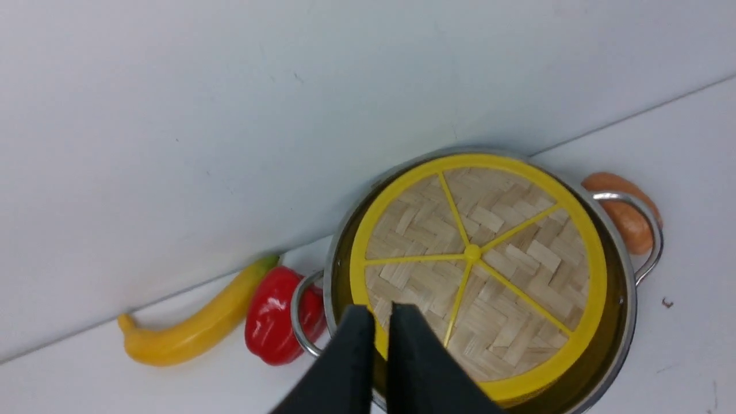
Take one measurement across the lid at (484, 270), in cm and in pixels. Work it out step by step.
Real size ≈ 22.1 cm
Endpoints: (360, 224), (601, 315)
Size in the image = √((601 - 360)² + (315 - 224)²) = 258 px
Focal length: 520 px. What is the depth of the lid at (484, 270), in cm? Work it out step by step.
Depth = focal length · real size / size in the image = 520 · 22.1 / 258 = 44.5 cm
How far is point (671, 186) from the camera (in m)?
0.614
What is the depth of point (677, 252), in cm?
57.0
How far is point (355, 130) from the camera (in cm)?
46.1
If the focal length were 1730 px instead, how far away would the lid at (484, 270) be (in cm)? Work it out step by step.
Depth = focal length · real size / size in the image = 1730 · 22.1 / 258 = 148.2 cm
